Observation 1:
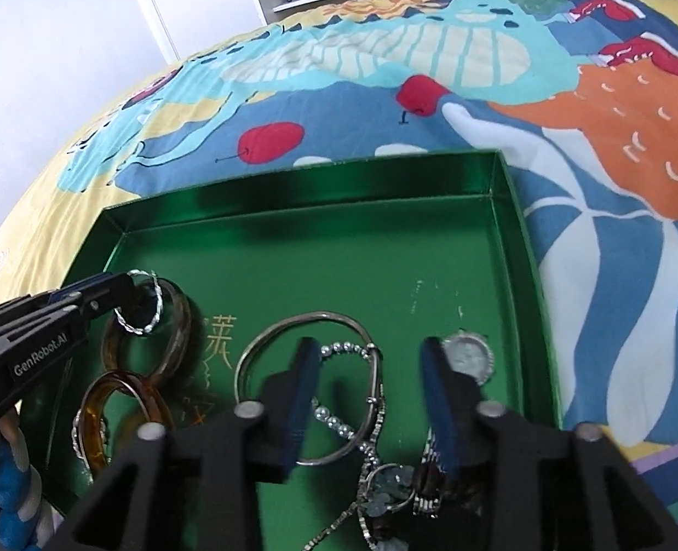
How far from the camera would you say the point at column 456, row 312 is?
about 142 mm
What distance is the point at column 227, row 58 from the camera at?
about 514 mm
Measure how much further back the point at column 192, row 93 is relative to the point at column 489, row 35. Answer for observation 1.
about 137 mm
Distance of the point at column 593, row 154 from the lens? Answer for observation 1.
about 150 mm
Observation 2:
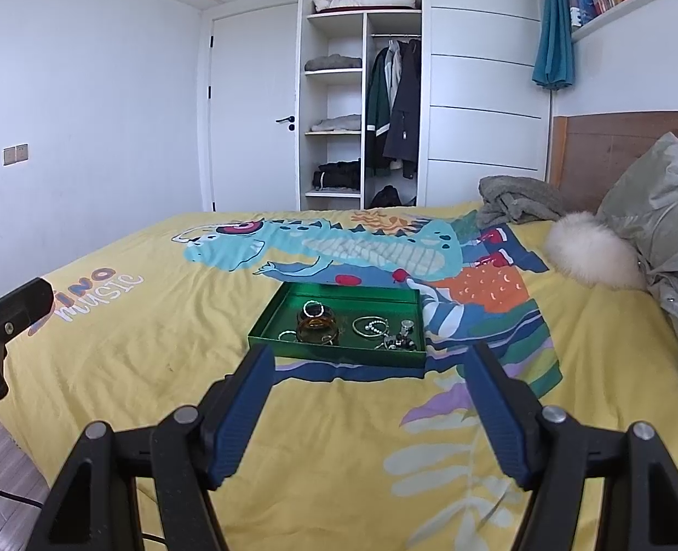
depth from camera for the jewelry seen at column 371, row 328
about 630 mm
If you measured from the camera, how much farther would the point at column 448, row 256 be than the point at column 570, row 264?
about 392 mm
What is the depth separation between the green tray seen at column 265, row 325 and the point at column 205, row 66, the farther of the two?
about 1668 mm
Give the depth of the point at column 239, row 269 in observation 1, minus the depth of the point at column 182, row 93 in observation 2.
-2054 mm
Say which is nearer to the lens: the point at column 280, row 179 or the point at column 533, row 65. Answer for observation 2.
the point at column 533, row 65
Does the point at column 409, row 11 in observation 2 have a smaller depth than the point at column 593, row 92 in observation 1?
no
